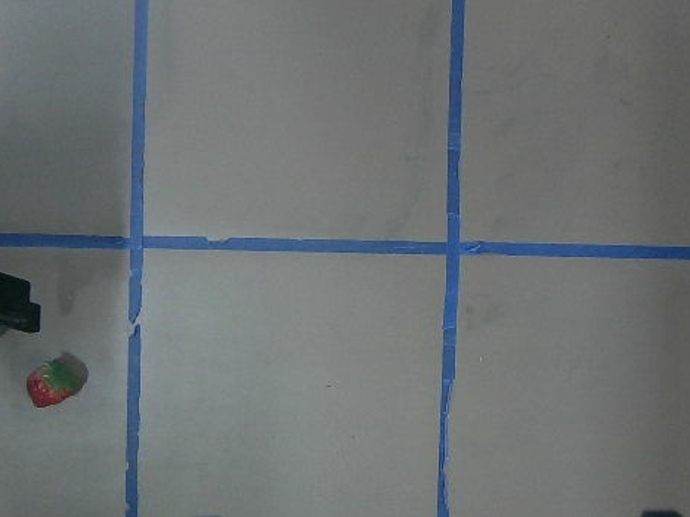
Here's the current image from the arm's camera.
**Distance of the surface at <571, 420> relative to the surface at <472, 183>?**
Looks like 0.199 metres.

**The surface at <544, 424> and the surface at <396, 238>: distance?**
I get 0.185 metres.

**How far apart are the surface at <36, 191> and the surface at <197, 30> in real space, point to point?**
0.176 metres

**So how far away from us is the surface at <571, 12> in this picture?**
It's roughly 0.524 metres from the lens.

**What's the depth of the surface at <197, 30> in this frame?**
0.539 metres.

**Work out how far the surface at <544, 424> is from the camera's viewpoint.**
Somewhere near 0.522 metres.

